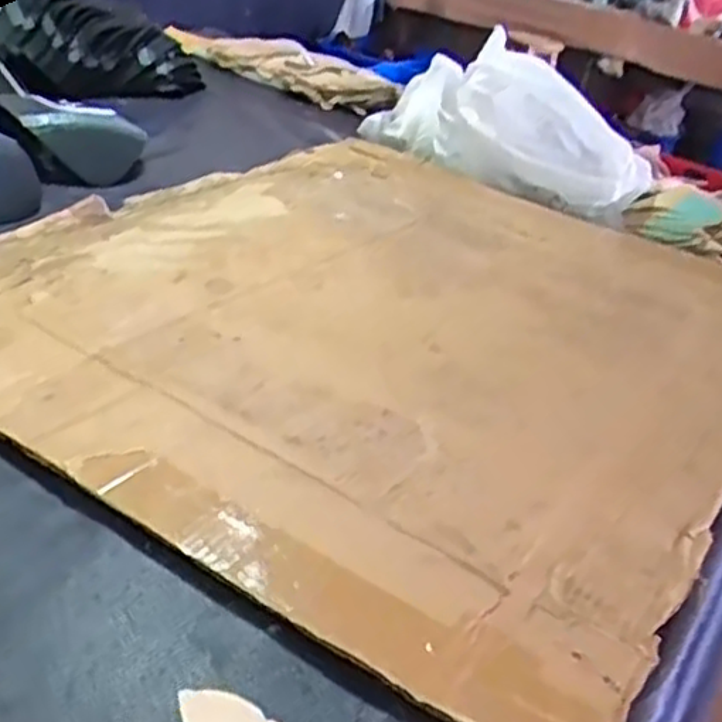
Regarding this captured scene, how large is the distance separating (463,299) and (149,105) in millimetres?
661

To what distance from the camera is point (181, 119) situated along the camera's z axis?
121.2cm

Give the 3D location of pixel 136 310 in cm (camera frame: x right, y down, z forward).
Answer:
(-17.9, -4.0, 70.1)

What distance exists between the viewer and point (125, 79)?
48.77 inches

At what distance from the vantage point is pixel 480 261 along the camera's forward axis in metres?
0.911

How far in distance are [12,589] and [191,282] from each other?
0.367 m

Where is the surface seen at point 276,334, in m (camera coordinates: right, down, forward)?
(-0.067, -0.021, 0.696)

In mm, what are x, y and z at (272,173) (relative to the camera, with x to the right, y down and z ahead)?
(-106, -225, 1062)

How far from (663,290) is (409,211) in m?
0.288

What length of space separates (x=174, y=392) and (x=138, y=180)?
1.604 ft

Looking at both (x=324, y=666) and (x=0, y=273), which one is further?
(x=0, y=273)

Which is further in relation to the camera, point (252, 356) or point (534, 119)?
point (534, 119)

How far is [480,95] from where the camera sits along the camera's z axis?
1143 millimetres

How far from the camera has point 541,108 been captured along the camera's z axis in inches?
47.57

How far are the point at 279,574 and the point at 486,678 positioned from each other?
0.120 metres

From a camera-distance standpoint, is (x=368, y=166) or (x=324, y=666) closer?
(x=324, y=666)

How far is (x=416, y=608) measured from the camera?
0.465 metres

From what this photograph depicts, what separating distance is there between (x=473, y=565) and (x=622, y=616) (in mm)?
85

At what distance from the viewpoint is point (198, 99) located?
129.4 centimetres

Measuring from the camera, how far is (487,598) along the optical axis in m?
0.474

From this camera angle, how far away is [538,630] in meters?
0.458

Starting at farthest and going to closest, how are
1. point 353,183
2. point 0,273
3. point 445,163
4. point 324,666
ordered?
1. point 445,163
2. point 353,183
3. point 0,273
4. point 324,666

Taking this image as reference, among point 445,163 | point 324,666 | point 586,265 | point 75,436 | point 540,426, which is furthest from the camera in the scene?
point 445,163
